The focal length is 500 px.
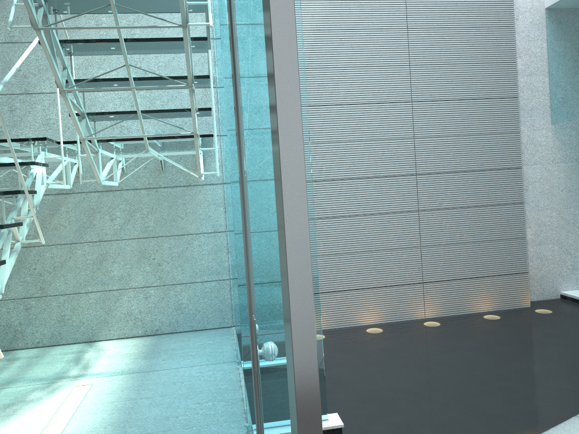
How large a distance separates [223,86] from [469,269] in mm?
2929

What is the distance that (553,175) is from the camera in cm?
468

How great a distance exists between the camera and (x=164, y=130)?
13.5 ft

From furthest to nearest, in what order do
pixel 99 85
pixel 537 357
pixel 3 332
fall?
pixel 3 332
pixel 537 357
pixel 99 85

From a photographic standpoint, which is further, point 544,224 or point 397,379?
point 544,224

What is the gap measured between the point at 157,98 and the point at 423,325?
2.87 metres

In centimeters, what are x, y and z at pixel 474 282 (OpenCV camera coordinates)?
(161, 73, 437)

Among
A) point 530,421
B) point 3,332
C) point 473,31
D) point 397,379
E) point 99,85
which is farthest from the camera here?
point 473,31

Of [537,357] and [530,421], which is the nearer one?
[530,421]

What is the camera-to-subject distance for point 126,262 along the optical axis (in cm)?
409

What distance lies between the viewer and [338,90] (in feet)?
13.7

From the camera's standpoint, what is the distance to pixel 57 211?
13.1ft

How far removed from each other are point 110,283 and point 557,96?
14.0ft

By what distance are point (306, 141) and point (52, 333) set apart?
288 cm

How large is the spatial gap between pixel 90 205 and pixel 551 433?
3454mm

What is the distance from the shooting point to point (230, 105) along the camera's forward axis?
70.9 inches

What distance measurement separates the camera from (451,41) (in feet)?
14.1

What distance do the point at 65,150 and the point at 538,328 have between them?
12.3 ft

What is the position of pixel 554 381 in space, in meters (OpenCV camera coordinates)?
(1.51, 1.03, 2.84)

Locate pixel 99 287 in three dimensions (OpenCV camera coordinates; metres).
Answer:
(-1.54, 0.71, 4.06)

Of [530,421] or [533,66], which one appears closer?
[530,421]

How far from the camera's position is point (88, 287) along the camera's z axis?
4047 millimetres

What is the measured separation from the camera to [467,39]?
433 cm
